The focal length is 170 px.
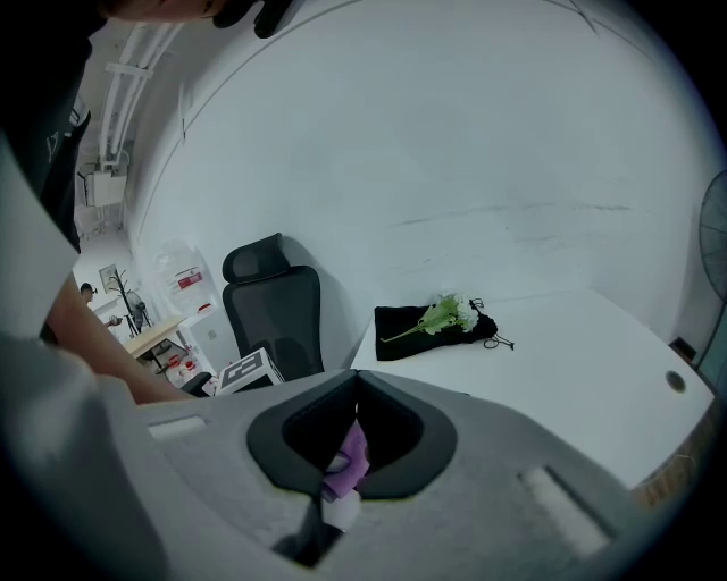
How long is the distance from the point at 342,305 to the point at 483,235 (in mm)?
574

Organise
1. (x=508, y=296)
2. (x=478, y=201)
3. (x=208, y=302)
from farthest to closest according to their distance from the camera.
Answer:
(x=208, y=302) > (x=508, y=296) > (x=478, y=201)

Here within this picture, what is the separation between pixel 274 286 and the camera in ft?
2.153

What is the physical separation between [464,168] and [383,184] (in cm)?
25.4

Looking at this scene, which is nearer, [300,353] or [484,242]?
[484,242]

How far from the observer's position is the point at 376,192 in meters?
0.510

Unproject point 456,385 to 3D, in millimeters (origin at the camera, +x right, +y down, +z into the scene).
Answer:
(188, 197, 291)

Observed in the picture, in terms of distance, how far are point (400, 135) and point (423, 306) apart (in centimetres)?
57.2

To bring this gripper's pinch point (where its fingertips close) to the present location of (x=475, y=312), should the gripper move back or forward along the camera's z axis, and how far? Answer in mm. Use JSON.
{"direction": "forward", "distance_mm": 294}

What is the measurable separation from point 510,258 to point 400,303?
414mm

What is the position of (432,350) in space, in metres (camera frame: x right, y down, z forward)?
(0.180, 0.162, 0.406)

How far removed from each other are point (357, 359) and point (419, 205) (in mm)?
489

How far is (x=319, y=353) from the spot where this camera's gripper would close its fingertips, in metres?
0.617

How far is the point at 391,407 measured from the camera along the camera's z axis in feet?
0.232

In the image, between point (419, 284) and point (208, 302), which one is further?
point (208, 302)

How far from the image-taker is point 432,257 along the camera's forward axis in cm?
53.4

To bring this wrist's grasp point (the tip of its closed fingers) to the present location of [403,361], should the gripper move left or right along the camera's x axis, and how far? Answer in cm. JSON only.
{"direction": "right", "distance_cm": 11.0}

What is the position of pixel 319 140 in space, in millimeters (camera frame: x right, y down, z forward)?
(-148, -516, 483)

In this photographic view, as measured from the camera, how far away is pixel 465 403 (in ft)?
0.200

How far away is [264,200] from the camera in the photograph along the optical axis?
2.075ft

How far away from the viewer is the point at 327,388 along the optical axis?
0.256ft

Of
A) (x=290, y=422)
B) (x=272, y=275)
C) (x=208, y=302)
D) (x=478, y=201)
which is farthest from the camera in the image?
(x=208, y=302)

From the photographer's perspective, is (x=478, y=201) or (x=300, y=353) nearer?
(x=478, y=201)

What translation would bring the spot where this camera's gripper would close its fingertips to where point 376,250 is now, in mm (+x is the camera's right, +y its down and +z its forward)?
(57, -180, 474)

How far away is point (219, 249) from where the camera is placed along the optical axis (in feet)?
2.694

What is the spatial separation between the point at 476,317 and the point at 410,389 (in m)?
0.413

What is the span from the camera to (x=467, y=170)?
407 millimetres
